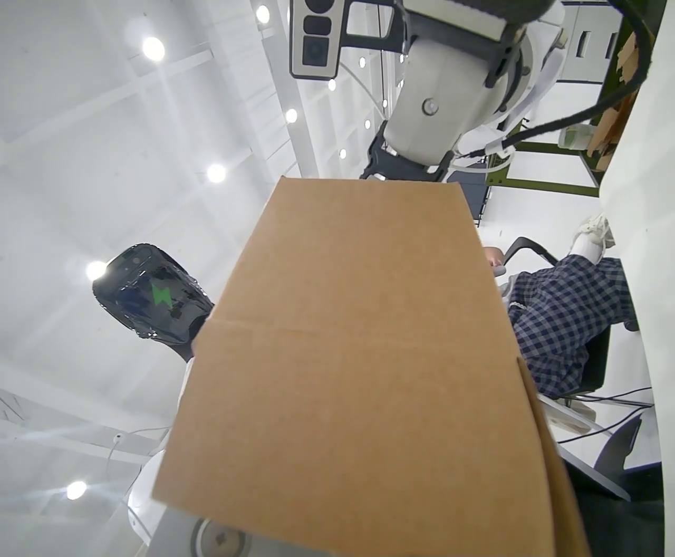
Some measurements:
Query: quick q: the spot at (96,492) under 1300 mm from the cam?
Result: No
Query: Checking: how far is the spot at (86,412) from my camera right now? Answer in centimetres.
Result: 308.6 cm
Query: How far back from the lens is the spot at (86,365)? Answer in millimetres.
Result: 3001 mm
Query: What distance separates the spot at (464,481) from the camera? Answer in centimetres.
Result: 4.3 cm
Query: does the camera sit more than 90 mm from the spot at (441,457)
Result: No
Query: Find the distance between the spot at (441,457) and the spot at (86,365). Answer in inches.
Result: 177.0 in
